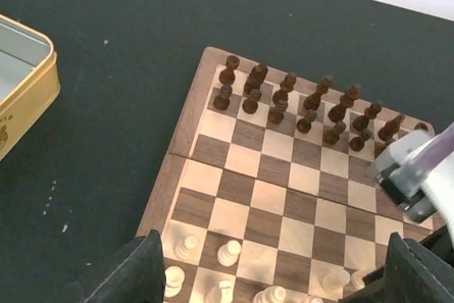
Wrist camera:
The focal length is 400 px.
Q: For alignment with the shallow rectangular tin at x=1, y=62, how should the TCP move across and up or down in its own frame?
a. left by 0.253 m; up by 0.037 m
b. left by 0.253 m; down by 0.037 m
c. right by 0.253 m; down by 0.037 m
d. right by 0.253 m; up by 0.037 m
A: b. left by 0.253 m; down by 0.037 m
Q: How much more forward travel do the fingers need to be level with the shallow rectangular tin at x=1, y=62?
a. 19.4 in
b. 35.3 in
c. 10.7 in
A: c. 10.7 in
